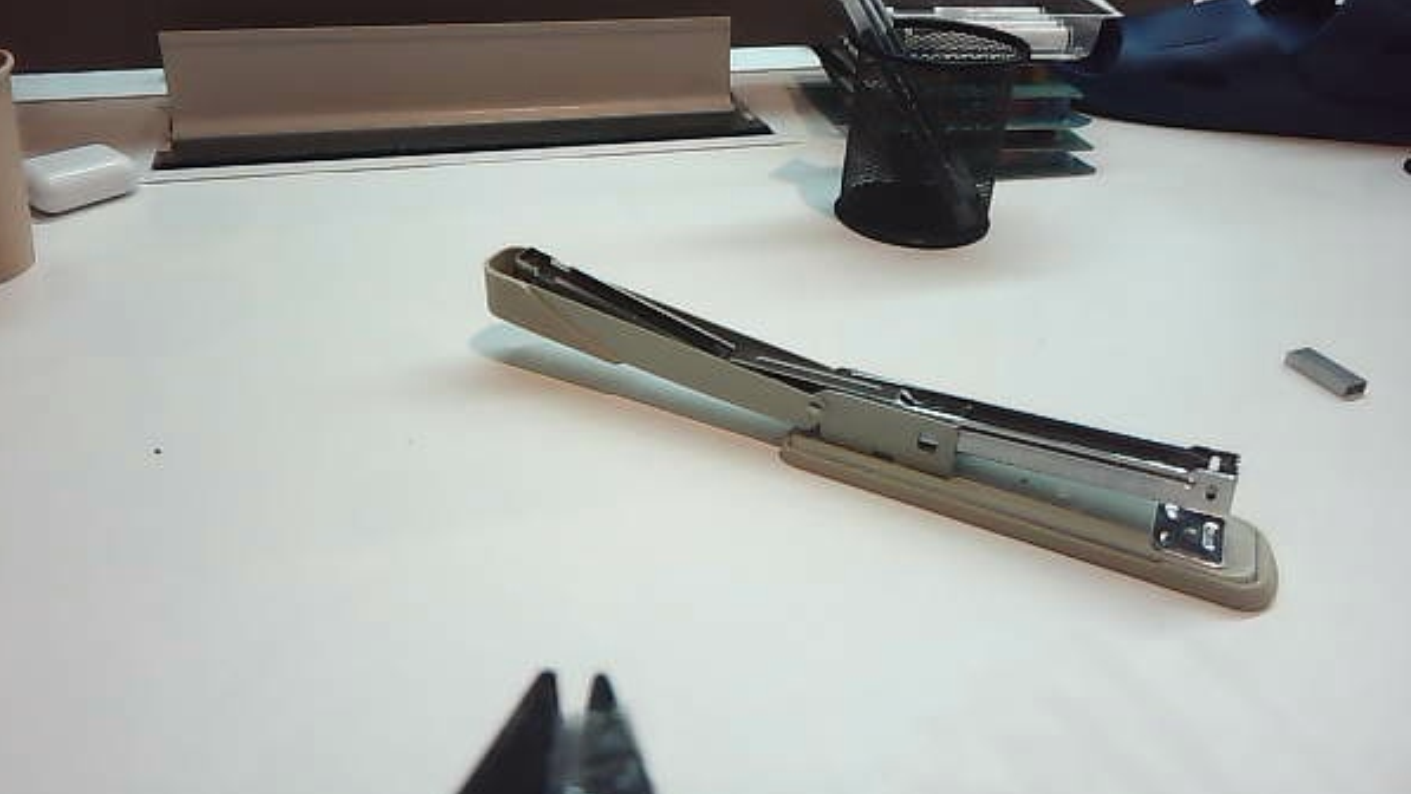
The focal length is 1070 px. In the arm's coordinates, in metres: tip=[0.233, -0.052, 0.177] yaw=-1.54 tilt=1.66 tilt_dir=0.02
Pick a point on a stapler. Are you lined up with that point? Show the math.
Stapler: pixel (889, 424)
Where the gripper would land, going straight down: below the image
Offset right in the image ~ 0.083 m
Offset up in the image ~ 0.250 m
Image right, in the arm's axes = (cos(yaw), sin(yaw)) = (cos(-1.54), sin(-1.54)) = (0.031, -1.000)
Image up, in the arm's axes = (-sin(yaw), cos(yaw)) = (1.000, 0.031)
Move = offset right * image right + offset up * image up = 0.083 * (0.031, -1.000) + 0.250 * (1.000, 0.031) = (0.253, -0.075) m
New position = tip + move = (0.233, -0.052) + (0.253, -0.075) = (0.486, -0.127) m
Distance to move = sqrt(0.253**2 + (-0.075)**2) = 0.264 m
Lined up (within 0.02 m)? 0.264 >= 0.02, so no
